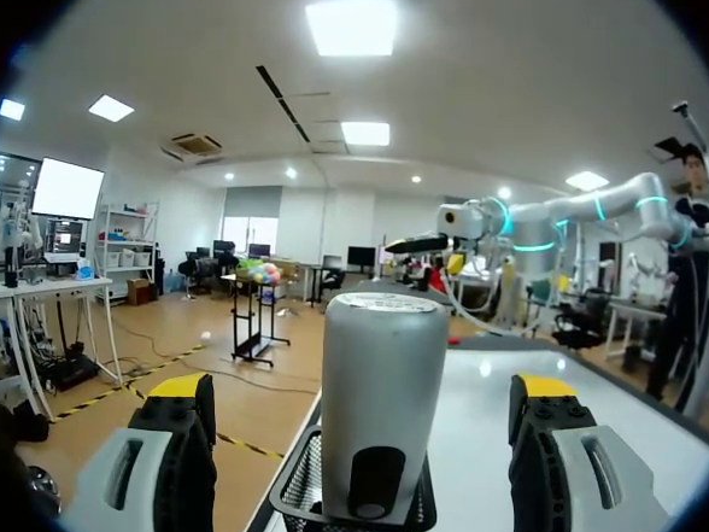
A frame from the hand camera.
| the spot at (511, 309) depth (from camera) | 203 centimetres |
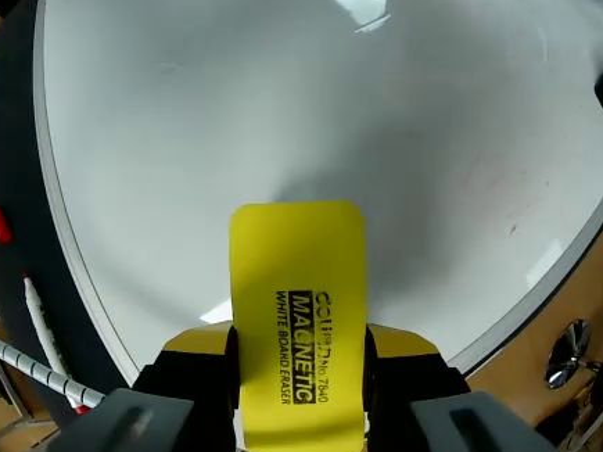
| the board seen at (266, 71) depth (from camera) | 16 centimetres |
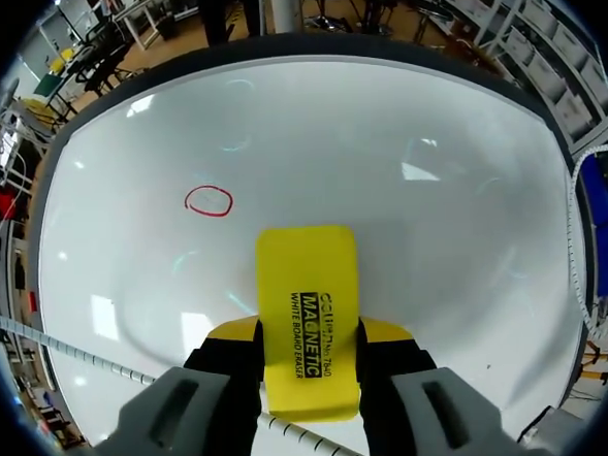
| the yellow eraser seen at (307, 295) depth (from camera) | 9 centimetres |
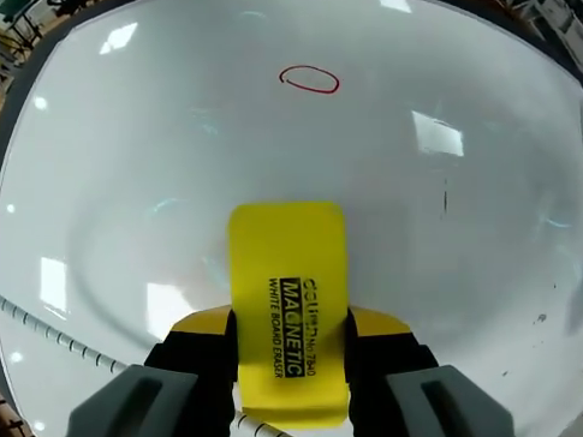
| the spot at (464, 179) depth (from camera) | 13 centimetres |
